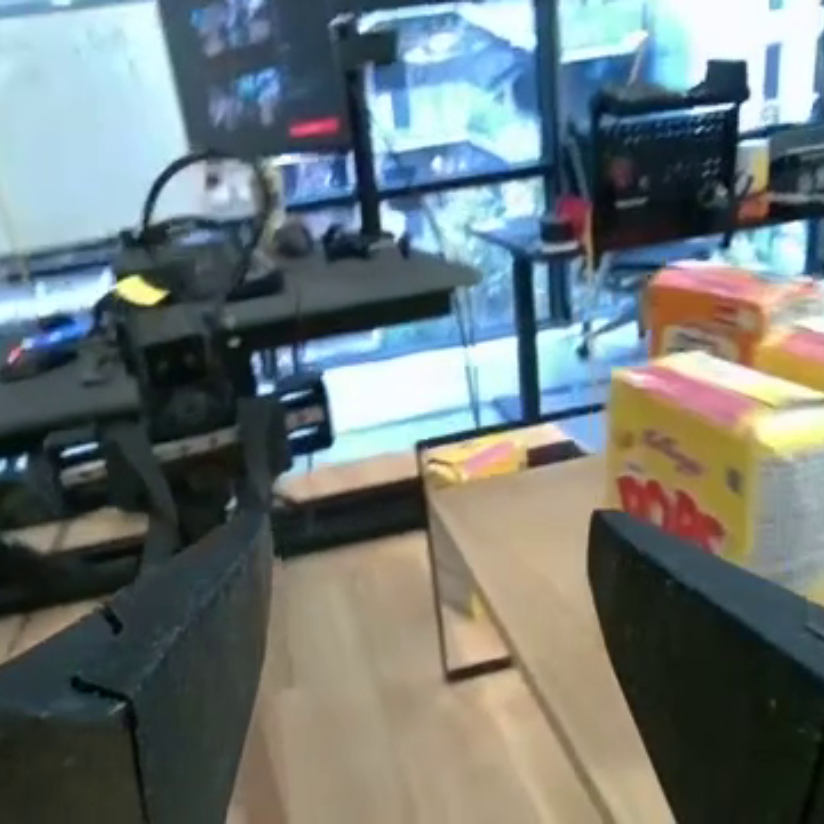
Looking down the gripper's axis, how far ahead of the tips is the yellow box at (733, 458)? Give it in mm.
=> Approximately 105 millimetres.
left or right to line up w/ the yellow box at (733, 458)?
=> Right.
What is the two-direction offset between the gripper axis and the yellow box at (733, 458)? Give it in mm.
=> Right by 96 millimetres, down by 34 millimetres.
